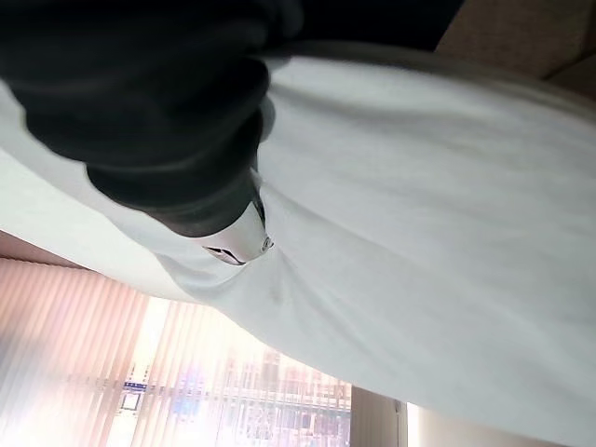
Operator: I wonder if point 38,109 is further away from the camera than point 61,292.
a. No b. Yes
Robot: a
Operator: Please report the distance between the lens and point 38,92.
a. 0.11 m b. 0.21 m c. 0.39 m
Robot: a
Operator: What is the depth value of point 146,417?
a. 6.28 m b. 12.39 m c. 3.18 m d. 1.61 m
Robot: d
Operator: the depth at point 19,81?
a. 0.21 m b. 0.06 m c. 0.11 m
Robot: c
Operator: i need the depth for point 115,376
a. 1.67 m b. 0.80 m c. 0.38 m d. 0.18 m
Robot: a
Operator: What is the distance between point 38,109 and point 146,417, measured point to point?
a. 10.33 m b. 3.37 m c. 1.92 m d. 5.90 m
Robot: c
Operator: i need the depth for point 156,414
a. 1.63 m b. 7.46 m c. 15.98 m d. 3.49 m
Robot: a
